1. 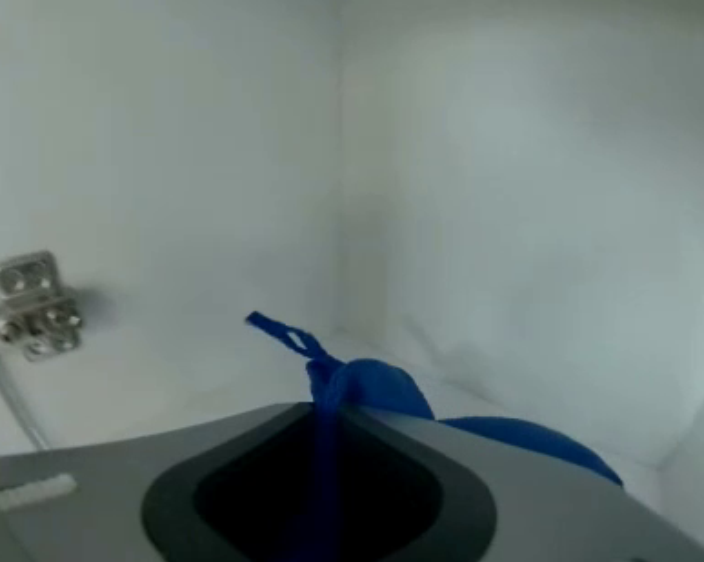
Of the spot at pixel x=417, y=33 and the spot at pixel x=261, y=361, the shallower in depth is the spot at pixel x=417, y=33.
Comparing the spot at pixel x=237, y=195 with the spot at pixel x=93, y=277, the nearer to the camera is the spot at pixel x=93, y=277.
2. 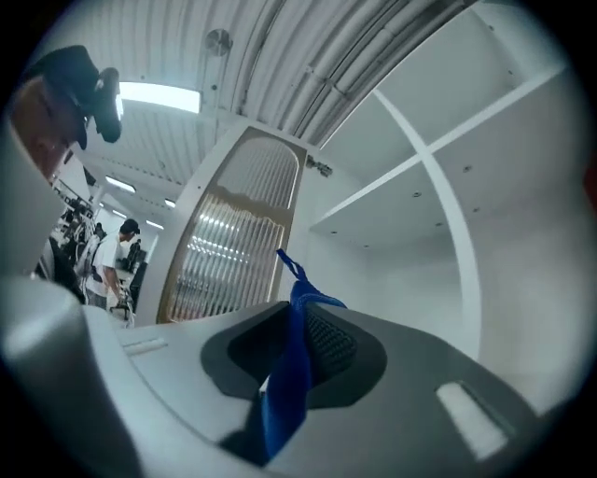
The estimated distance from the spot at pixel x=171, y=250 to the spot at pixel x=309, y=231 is 0.299 m.
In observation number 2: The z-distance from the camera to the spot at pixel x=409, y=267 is 0.300 m.
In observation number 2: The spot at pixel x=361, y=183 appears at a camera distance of 0.530 m.
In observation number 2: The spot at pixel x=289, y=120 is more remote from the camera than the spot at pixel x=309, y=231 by 0.527 m.
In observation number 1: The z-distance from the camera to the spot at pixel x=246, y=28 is 0.114 m.
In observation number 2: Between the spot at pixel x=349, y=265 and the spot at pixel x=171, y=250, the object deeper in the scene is the spot at pixel x=349, y=265.
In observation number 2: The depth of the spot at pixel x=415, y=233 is 0.268 m.
